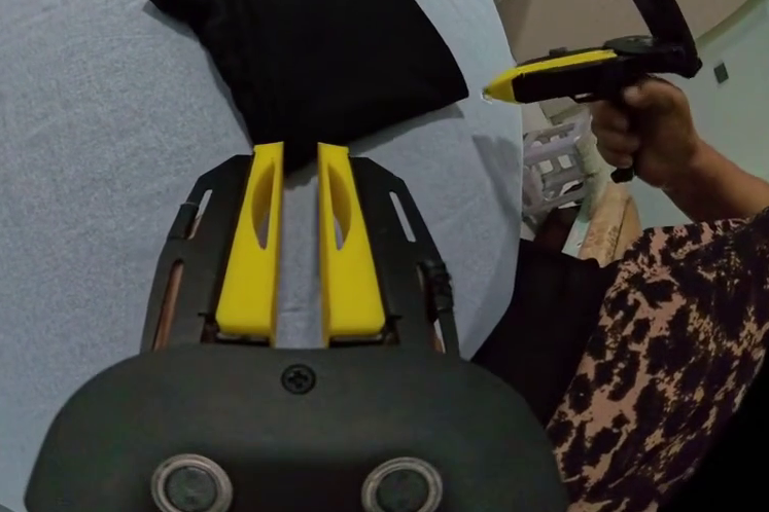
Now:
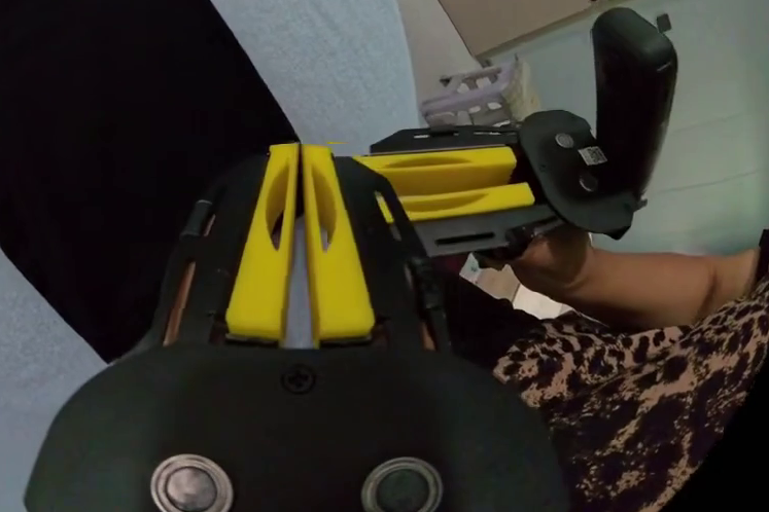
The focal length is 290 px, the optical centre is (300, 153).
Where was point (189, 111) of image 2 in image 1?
[378, 13]
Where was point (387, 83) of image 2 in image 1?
[495, 54]
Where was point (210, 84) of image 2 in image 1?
[389, 4]
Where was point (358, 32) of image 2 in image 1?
[472, 16]
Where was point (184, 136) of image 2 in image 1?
[375, 24]
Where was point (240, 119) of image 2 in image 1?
[409, 28]
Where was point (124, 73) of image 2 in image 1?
out of view
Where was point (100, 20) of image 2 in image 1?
out of view
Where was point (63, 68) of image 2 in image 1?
out of view
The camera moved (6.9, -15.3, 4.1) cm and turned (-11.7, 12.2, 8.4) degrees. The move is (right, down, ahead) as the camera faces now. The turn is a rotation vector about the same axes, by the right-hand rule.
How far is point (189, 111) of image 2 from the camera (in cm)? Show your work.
Same point in image 1: (378, 13)
Lens distortion: too large to triangulate
Depth ~ 17.7 cm
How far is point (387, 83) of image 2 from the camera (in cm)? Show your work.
Same point in image 1: (495, 54)
Lens distortion: too large to triangulate
Depth ~ 28.1 cm
